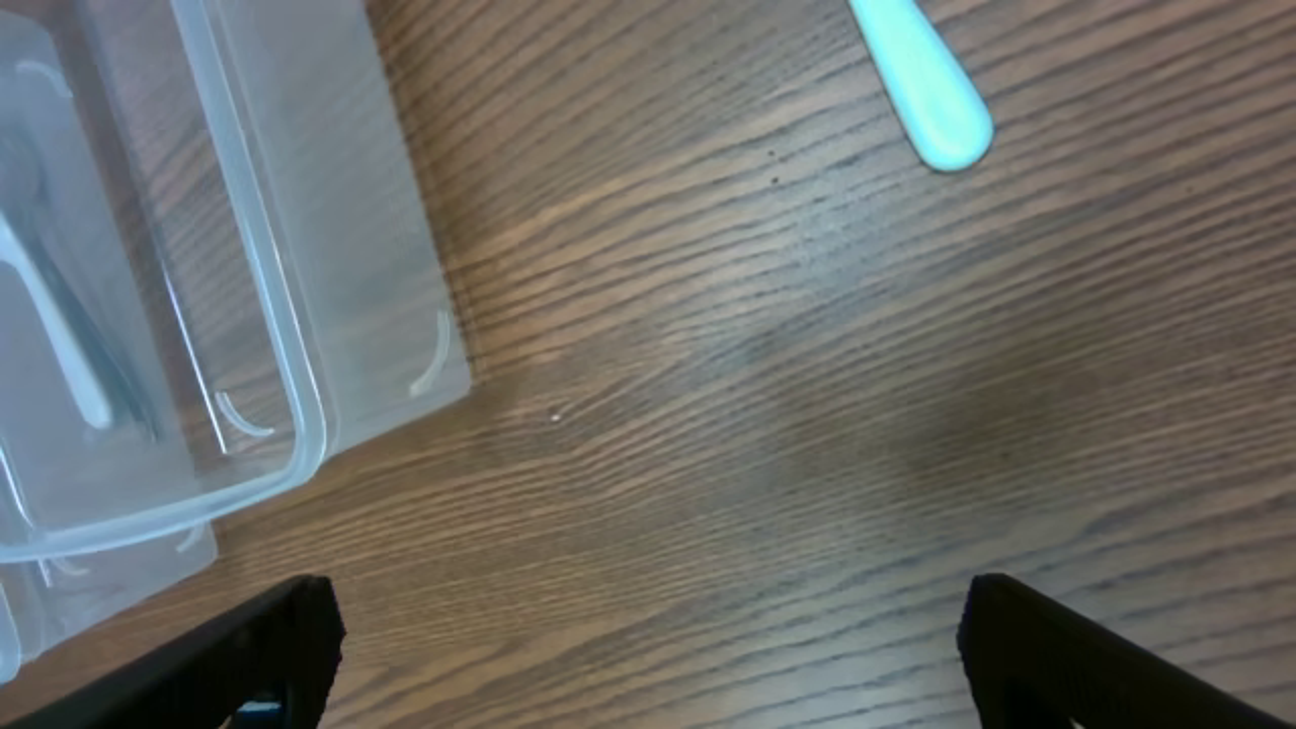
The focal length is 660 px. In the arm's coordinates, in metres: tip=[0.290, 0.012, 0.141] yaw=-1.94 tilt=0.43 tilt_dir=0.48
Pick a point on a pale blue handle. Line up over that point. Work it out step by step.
Pale blue handle: at (938, 102)
Going straight down, the gripper lands at: (779, 402)
Offset right in the picture ≈ 0.046 m
Offset up in the picture ≈ 0.098 m
Picture right, in the arm's axes = (cos(yaw), sin(yaw)) = (cos(-1.94), sin(-1.94)) = (-0.361, -0.933)
Picture up, in the arm's axes = (-sin(yaw), cos(yaw)) = (0.933, -0.361)
Move = offset right · picture right + offset up · picture up = 0.046 · (-0.361, -0.933) + 0.098 · (0.933, -0.361) = (0.075, -0.078) m
New position = tip + move = (0.290, 0.012) + (0.075, -0.078) = (0.365, -0.066) m
Distance to move = √(0.075² + (-0.078)²) = 0.108 m
Lined up before moving (within 0.02 m)? 0.108 ≥ 0.02, so no
